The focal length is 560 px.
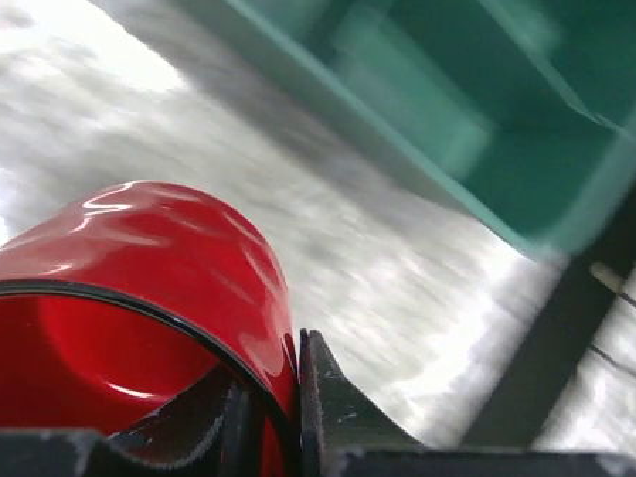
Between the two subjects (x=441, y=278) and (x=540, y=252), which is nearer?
(x=540, y=252)

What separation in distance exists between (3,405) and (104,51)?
14.3 centimetres

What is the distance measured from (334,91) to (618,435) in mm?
376

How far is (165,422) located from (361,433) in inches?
1.17

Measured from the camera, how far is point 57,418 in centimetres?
13.6

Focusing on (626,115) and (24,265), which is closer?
(24,265)

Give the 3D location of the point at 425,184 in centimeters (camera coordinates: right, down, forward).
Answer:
(4.2, -2.1, 21.8)

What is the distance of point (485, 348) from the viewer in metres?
0.33

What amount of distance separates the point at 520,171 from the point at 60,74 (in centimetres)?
19.6

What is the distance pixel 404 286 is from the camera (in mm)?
297

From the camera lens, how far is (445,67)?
263mm

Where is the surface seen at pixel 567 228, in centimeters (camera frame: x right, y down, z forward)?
(9.9, -0.4, 22.1)

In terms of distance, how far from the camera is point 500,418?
28.3 centimetres

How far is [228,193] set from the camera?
0.811 ft

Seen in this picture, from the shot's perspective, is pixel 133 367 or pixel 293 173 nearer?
pixel 133 367

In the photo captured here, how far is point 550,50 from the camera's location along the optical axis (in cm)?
27.9

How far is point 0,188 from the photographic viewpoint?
21.1 cm
